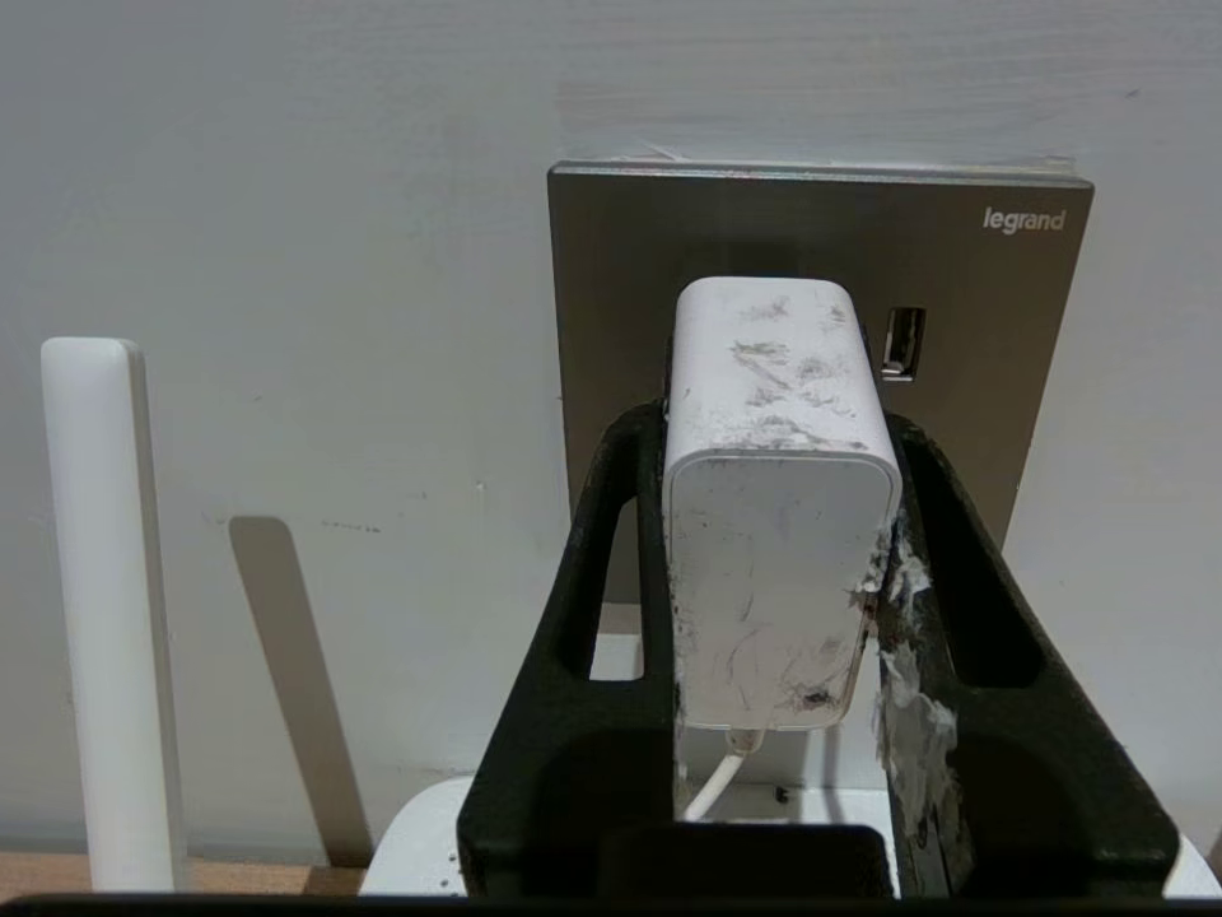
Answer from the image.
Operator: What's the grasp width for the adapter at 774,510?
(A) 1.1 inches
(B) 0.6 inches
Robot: A
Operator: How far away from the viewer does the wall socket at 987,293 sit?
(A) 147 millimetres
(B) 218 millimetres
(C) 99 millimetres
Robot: A
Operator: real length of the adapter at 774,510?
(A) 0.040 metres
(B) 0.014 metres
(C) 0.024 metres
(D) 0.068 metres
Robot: D
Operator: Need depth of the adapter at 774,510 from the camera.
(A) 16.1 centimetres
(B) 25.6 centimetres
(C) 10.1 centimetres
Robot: C
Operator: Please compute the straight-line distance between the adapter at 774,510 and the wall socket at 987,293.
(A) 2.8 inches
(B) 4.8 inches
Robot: A
